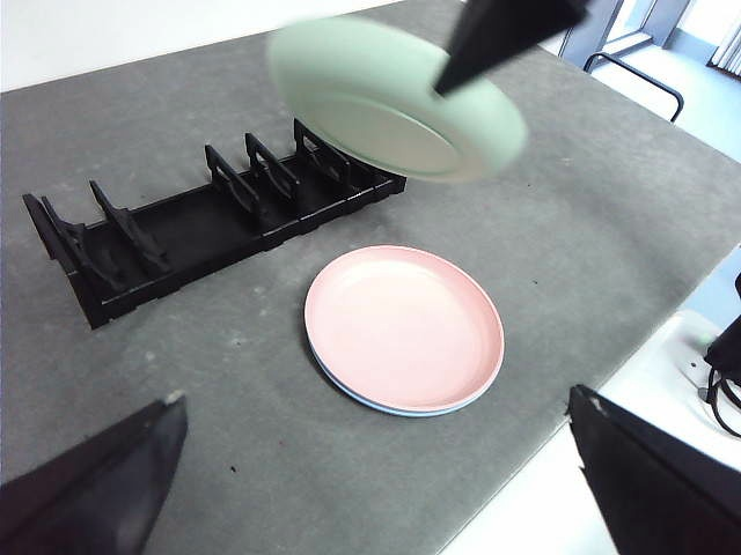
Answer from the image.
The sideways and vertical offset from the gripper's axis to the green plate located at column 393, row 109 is one centimetre right and five centimetres up.
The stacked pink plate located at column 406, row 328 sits forty-two centimetres from the gripper's fingertips.
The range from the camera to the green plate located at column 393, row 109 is thirty-six centimetres.
